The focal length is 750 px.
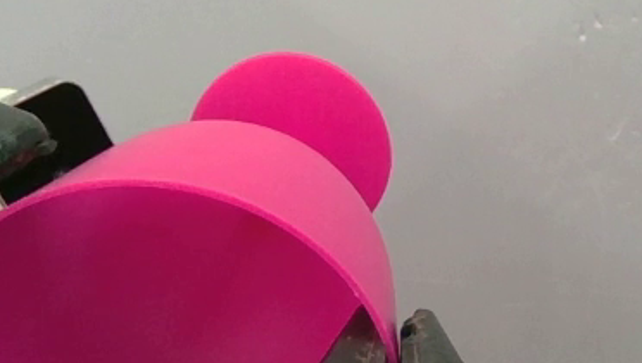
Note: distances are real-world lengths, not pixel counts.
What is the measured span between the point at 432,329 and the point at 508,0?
0.493 meters

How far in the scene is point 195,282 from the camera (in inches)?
6.66

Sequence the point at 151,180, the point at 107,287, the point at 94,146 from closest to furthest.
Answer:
1. the point at 151,180
2. the point at 107,287
3. the point at 94,146

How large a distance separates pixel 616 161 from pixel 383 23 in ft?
0.724

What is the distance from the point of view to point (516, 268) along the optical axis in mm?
648

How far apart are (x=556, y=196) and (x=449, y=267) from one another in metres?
0.122

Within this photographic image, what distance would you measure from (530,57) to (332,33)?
0.553 ft

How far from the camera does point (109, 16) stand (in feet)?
2.391

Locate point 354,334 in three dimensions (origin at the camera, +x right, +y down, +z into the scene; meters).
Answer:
(0.006, 0.025, 0.123)

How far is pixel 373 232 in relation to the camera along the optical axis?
0.148 metres

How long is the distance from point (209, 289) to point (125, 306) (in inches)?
0.73

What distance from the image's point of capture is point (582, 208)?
0.605 metres

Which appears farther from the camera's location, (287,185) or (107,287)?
(107,287)

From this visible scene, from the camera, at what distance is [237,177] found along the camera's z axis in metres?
0.121

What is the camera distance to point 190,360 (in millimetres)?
169

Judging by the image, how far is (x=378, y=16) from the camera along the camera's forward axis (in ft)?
2.038

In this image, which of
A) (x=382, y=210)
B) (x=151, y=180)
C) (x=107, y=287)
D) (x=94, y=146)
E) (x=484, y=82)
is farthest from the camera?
(x=382, y=210)

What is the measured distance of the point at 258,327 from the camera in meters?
0.171

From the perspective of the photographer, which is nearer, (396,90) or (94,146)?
(94,146)

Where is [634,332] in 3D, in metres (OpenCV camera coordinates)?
(0.276, 0.132, 0.623)

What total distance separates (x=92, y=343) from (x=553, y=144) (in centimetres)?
50.4

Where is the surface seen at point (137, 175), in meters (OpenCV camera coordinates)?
(-0.027, -0.001, 0.114)

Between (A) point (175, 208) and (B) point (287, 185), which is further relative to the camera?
(A) point (175, 208)
